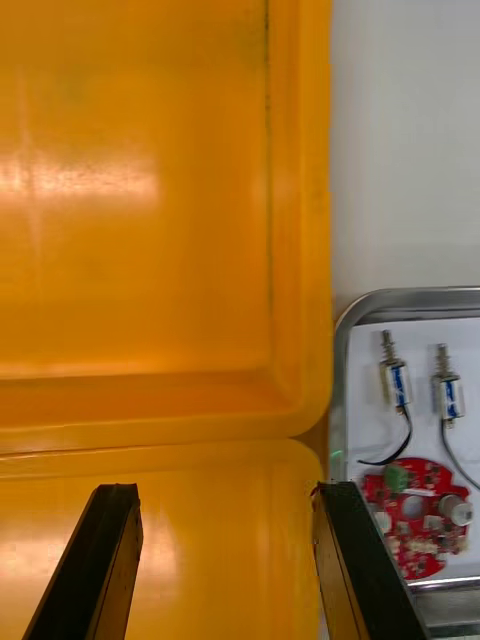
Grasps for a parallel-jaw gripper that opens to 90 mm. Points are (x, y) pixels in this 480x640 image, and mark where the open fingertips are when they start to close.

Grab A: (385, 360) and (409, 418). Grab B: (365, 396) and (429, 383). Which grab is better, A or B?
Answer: B

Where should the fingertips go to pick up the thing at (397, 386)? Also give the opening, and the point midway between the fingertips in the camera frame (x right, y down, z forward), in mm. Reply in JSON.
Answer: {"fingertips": [[370, 390], [422, 379]], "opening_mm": 40, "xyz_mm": [120, 54, 282]}

